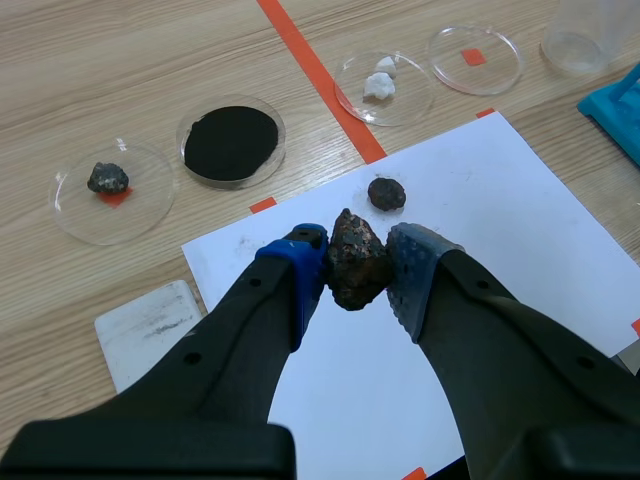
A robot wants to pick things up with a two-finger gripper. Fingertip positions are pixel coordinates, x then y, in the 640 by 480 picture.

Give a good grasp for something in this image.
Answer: [[385, 175], [385, 223]]

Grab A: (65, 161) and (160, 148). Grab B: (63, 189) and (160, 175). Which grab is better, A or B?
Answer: B

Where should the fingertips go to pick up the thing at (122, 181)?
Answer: [[104, 208], [120, 162]]

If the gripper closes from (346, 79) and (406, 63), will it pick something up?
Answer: Yes

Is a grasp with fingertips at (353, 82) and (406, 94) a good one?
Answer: Yes

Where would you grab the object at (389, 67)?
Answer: [[371, 113], [396, 53]]

